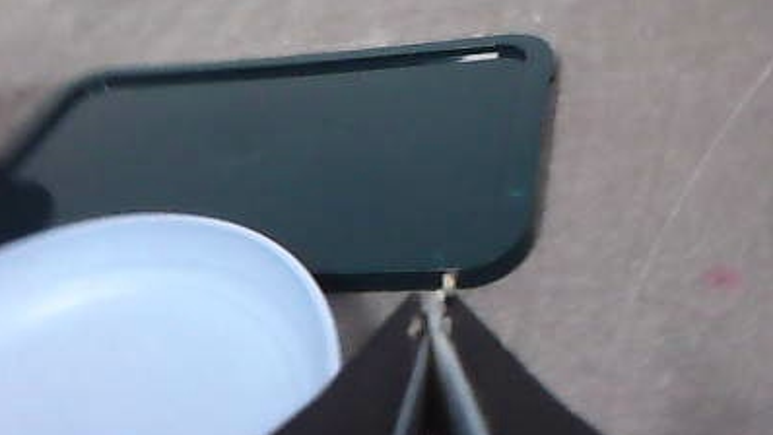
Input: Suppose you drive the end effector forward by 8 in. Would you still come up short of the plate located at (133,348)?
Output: nope
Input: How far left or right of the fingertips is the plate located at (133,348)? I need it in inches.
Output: 4.1 in left, roughly.
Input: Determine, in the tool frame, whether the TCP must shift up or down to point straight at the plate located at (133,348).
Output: The gripper should go down.
